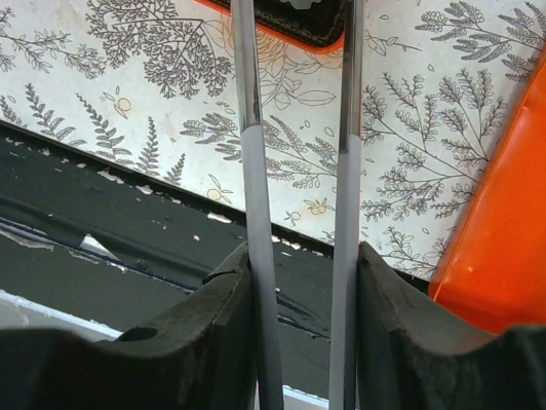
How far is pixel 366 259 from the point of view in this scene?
12.0 centimetres

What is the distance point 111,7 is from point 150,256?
6.00 inches

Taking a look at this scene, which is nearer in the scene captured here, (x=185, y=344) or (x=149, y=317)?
(x=185, y=344)

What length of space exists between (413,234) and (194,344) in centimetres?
22.6

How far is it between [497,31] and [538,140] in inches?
2.51

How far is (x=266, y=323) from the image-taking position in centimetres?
11.3

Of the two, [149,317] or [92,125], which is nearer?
[92,125]

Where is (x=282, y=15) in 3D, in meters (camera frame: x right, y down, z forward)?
(0.005, -0.085, 0.198)

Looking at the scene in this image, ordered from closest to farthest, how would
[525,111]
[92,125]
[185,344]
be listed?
[185,344] < [525,111] < [92,125]

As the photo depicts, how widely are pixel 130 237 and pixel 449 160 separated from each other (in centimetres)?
20.6

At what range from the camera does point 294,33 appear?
186mm

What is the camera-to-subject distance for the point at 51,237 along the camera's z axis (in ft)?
1.009

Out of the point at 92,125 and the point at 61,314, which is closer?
the point at 92,125

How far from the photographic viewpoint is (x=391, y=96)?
0.237m

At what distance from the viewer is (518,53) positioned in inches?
8.56

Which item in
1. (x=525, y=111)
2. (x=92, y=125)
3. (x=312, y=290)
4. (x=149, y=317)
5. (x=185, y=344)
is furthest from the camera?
(x=149, y=317)

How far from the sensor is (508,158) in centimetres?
23.9

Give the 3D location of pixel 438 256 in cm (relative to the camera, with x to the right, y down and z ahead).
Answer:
(10.6, 3.3, 27.5)

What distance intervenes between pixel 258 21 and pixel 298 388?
263mm

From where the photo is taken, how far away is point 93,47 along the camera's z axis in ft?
0.820

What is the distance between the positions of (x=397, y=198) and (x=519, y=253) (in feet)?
0.277

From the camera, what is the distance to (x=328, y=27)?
193 millimetres

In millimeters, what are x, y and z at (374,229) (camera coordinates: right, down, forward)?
(63, 15, 273)
